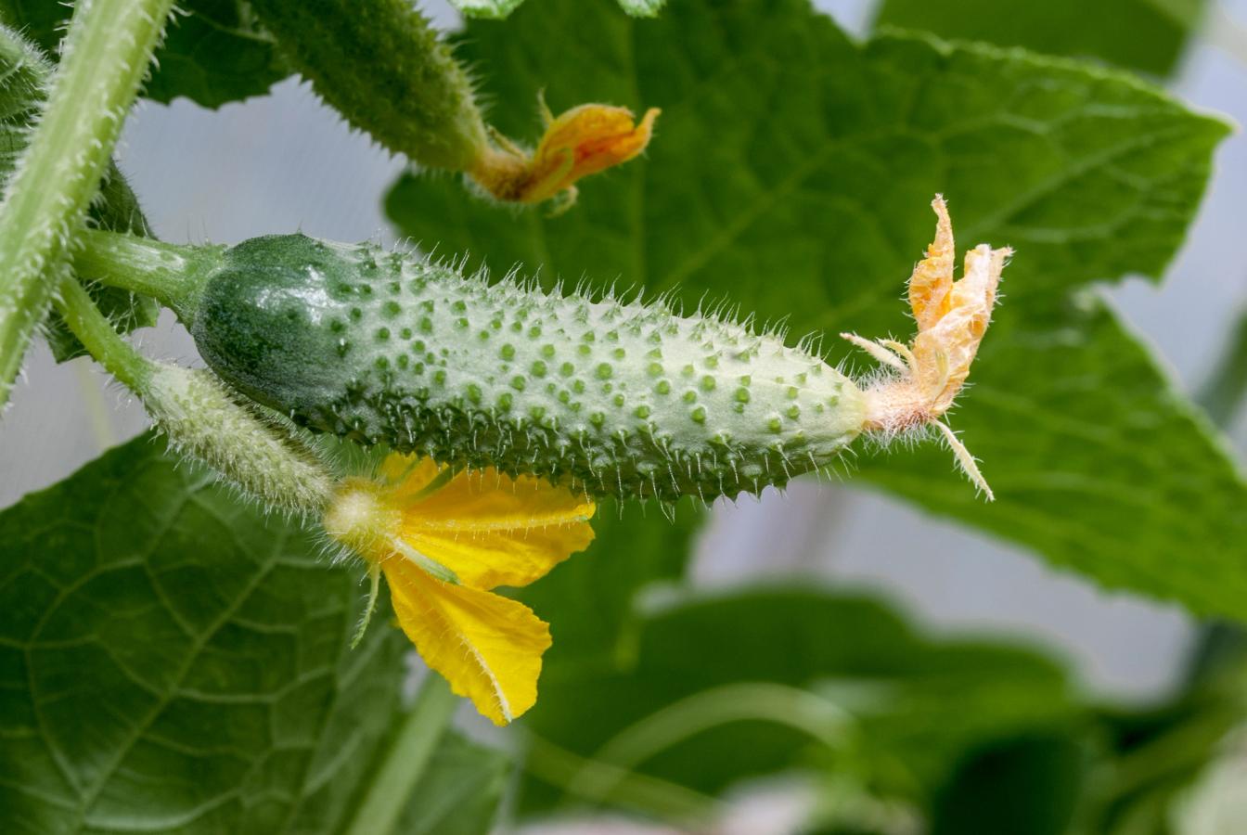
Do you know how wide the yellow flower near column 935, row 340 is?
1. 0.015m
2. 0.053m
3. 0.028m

1.

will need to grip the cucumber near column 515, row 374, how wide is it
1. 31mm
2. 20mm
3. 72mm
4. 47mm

2.

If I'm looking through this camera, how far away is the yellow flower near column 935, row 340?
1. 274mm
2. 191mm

2.

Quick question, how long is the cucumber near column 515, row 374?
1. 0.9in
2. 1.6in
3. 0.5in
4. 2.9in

4.

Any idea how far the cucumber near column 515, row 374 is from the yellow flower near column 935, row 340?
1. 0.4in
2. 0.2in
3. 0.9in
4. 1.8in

4.

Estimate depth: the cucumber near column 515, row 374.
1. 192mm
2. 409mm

1.

